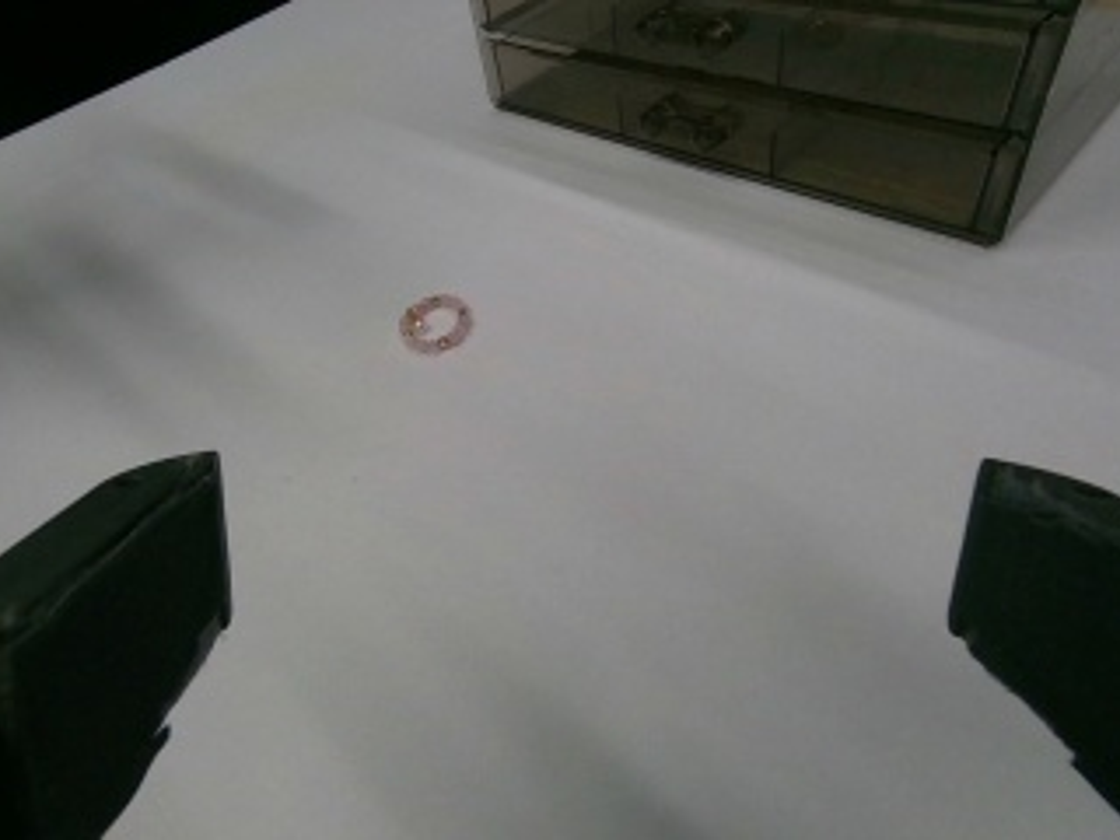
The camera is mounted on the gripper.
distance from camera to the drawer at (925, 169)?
23.9 centimetres.
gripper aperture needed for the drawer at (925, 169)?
3.1 centimetres.
